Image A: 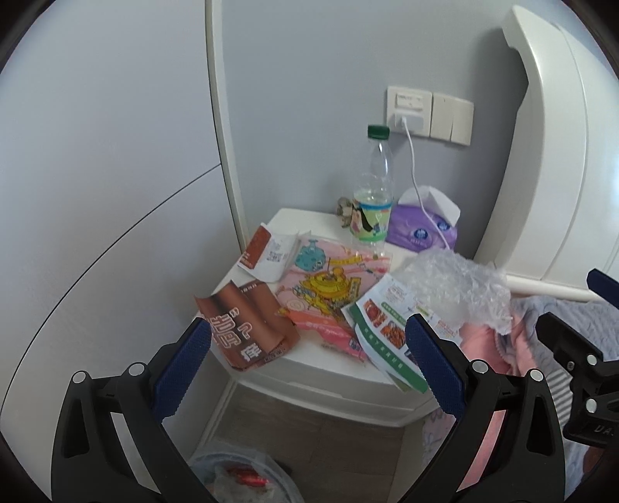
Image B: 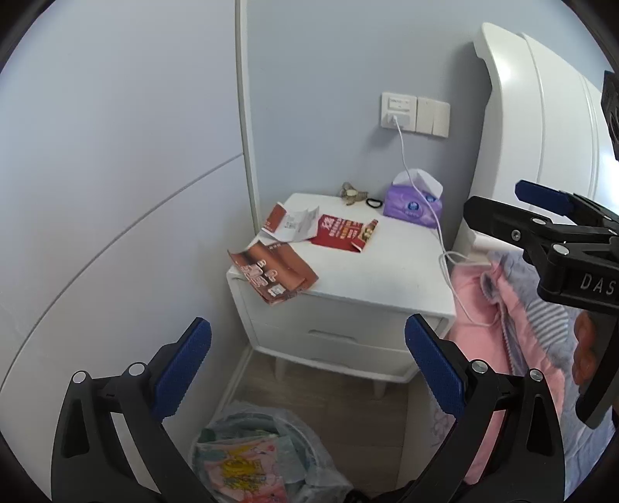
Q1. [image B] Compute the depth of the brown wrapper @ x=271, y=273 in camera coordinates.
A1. Approximately 35.2 cm

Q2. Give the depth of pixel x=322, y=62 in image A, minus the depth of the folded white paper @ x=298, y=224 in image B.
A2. -14.5 cm

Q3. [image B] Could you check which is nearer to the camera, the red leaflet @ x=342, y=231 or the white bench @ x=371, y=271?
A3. The white bench

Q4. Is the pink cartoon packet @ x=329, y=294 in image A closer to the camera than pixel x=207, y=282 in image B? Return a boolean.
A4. True

